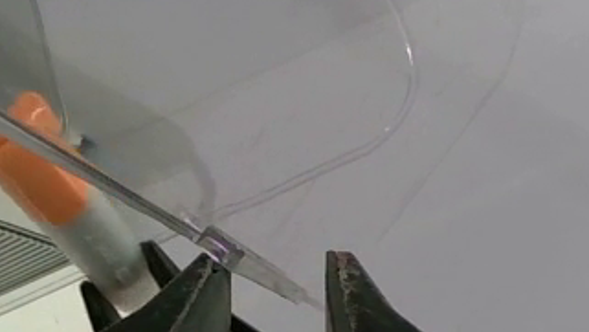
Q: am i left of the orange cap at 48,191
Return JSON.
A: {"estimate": false}
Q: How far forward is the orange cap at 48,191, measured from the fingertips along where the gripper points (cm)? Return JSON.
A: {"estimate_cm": 6.7}
